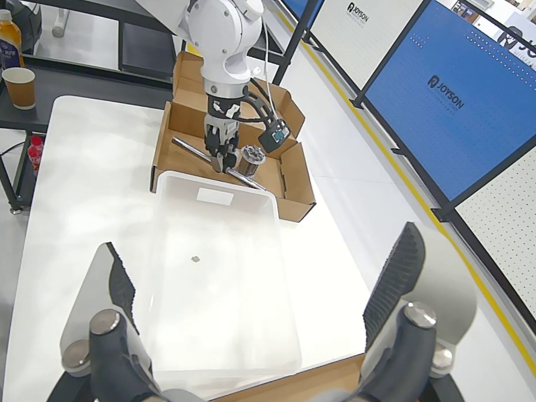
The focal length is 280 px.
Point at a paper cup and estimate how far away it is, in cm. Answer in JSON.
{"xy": [18, 78], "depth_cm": 66.9}
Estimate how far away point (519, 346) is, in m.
1.45
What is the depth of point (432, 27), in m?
1.93
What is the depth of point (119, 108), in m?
0.59
